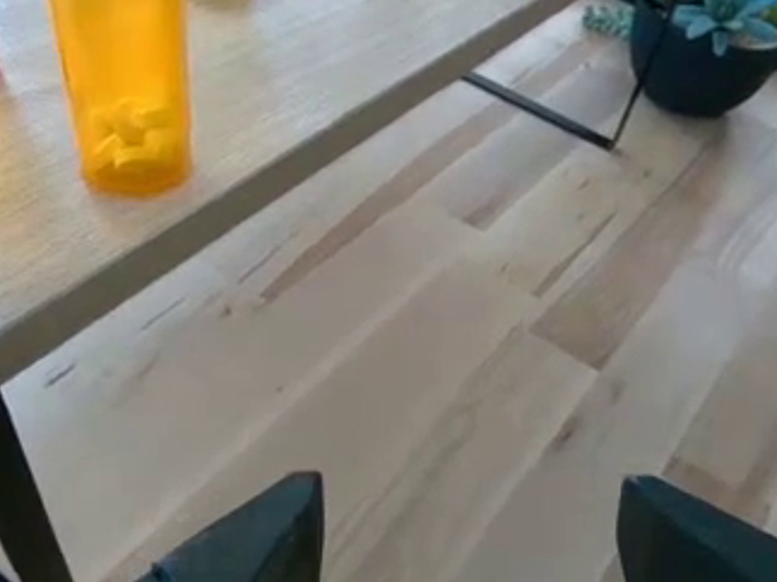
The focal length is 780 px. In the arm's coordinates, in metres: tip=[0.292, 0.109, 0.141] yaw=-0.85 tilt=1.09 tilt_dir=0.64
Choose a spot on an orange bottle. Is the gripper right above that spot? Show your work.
Orange bottle: at (102, 10)
Where the gripper would land: below the image
Error right in the image ≈ -0.071 m
Error up in the image ≈ 0.081 m
Image right, in the arm's axes = (cos(yaw), sin(yaw)) = (cos(-0.85), sin(-0.85)) = (0.660, -0.751)
Image up, in the arm's axes = (-sin(yaw), cos(yaw)) = (0.751, 0.660)
Move = error right * image right + error up * image up = -0.071 * (0.660, -0.751) + 0.081 * (0.751, 0.660) = (0.014, 0.107) m
Target = tip + move = (0.292, 0.109) + (0.014, 0.107) = (0.306, 0.216) m
Length of the move = sqrt(0.014^2 + 0.107^2) = 0.108 m
Lined up (within 0.02 m)? 0.108 >= 0.02, so no
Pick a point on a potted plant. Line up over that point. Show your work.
Potted plant: at (706, 56)
Where the gripper would land: below the image
Error right in the image ≈ 0.179 m
Error up in the image ≈ 0.393 m
Image right, in the arm's axes = (cos(yaw), sin(yaw)) = (cos(-0.85), sin(-0.85)) = (0.660, -0.751)
Image up, in the arm's axes = (-sin(yaw), cos(yaw)) = (0.751, 0.660)
Move = error right * image right + error up * image up = 0.179 * (0.660, -0.751) + 0.393 * (0.751, 0.660) = (0.413, 0.125) m
Target = tip + move = (0.292, 0.109) + (0.413, 0.125) = (0.705, 0.234) m
Length of the move = sqrt(0.413^2 + 0.125^2) = 0.432 m
Lined up before the move (within 0.02 m)? 0.432 >= 0.02, so no
